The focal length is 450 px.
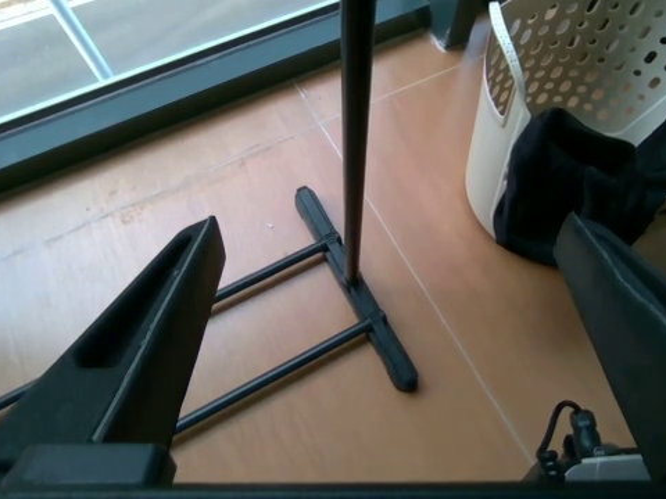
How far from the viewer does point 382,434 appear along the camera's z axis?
69.3 cm

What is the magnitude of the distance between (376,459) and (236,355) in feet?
0.911

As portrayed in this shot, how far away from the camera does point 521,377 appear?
72.0cm

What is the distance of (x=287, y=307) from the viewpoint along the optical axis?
2.594 ft

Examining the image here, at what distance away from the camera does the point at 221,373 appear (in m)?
0.746

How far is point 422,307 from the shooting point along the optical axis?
776 mm

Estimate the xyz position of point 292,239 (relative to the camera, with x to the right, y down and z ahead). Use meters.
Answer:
(-0.075, -0.019, 0.849)

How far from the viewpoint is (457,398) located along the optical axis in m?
0.712

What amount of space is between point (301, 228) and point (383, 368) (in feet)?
0.986

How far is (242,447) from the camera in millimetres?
689

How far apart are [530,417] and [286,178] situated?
2.018 ft

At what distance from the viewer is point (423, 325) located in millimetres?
764

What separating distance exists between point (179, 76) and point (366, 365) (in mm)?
719

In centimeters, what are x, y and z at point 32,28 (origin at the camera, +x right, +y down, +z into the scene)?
(-61.3, -45.4, 95.7)

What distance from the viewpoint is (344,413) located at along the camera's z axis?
70.9 cm

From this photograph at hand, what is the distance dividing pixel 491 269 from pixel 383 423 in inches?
12.93

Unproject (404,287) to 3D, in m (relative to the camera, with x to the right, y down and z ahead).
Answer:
(0.127, 0.067, 0.793)

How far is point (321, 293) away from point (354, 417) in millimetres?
217
